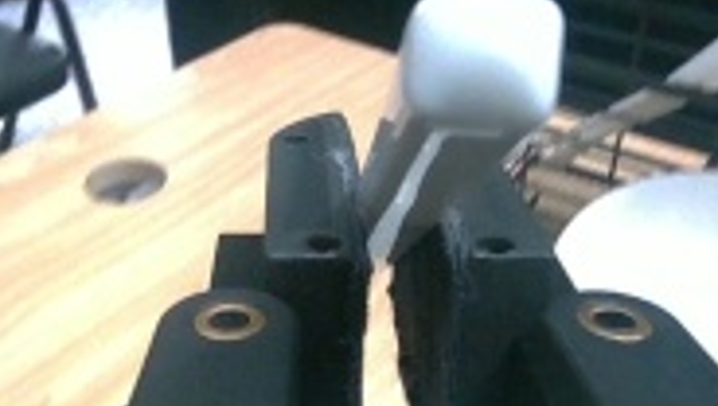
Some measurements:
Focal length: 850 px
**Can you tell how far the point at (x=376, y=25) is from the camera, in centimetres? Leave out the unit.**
168.1

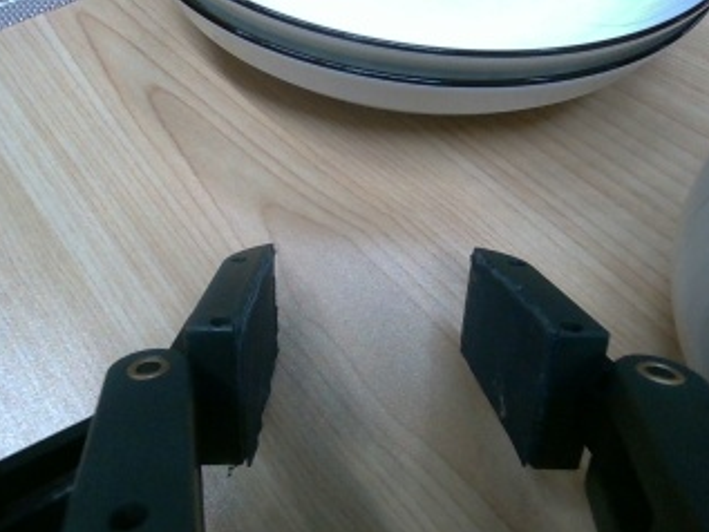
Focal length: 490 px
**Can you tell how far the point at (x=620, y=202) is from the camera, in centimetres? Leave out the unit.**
13.8

